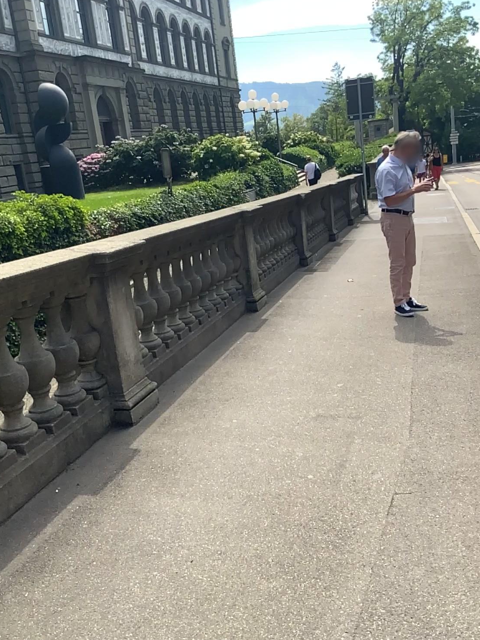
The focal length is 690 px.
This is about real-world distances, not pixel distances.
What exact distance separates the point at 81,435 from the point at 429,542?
6.49ft

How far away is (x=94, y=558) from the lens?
2709 mm

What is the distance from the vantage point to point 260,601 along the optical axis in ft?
7.79

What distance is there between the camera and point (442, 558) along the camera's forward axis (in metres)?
2.53

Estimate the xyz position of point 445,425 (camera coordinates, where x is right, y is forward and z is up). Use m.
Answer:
(1.13, 3.77, -0.58)

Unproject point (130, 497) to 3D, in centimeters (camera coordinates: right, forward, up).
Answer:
(-51, 321, -82)

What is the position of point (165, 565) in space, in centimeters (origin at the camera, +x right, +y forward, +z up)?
(-28, 263, -94)

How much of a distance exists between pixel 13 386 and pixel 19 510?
1.84ft

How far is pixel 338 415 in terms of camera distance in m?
4.05

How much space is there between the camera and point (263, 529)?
2846 millimetres

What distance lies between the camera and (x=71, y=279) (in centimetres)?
369

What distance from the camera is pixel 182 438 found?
12.7ft

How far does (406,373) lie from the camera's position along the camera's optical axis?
472 centimetres

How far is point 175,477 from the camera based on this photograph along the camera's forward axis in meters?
3.38
